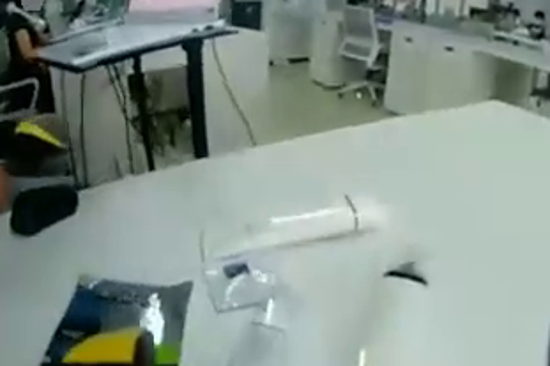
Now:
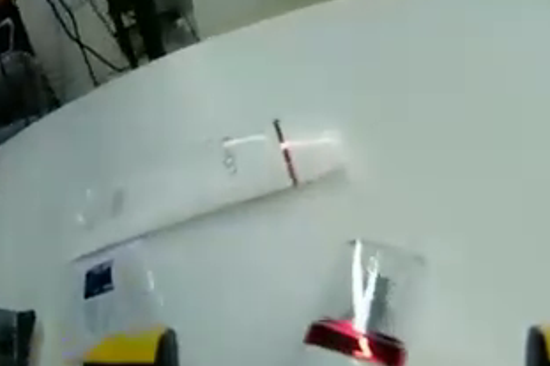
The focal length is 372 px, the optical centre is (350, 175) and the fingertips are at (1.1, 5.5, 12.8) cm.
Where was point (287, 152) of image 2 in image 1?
[355, 211]
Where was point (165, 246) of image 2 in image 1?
[274, 258]
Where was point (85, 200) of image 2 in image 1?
[211, 228]
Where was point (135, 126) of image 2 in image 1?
[239, 187]
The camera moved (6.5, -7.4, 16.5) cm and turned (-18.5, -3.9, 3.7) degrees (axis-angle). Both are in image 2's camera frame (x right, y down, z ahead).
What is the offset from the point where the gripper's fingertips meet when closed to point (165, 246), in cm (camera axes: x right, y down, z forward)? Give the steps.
Match in image 1: (274, 258)
Lens distortion: too large to triangulate
Depth ≈ 18.9 cm
Right of the camera ≈ -10.5 cm
Down from the camera ≈ 4.0 cm
From the fingertips = (right, down, depth) - fingertips = (-10.5, 4.0, 18.9) - (1.1, 5.5, 12.8) = (-11.6, -1.5, 6.1) cm
Between the fingers? no
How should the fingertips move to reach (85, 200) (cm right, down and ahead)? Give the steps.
Match in image 1: (211, 228)
Lens distortion: too large to triangulate
Depth ≈ 21.2 cm
Right of the camera ≈ -18.5 cm
Down from the camera ≈ 1.8 cm
From the fingertips = (right, down, depth) - fingertips = (-18.5, 1.8, 21.2) - (1.1, 5.5, 12.8) = (-19.6, -3.7, 8.4) cm
Between the fingers? no
